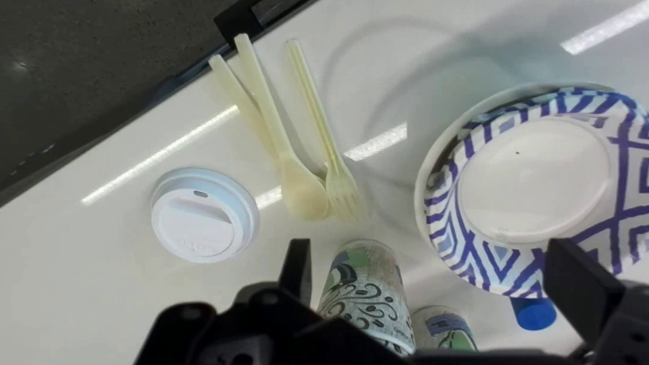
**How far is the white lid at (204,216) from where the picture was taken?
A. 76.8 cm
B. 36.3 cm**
B

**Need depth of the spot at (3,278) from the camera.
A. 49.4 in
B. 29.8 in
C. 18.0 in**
C

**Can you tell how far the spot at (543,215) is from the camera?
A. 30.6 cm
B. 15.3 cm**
A

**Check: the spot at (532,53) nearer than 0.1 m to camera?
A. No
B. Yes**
A

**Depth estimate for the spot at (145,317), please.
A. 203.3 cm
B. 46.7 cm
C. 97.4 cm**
B

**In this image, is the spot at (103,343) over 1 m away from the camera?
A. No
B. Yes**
A

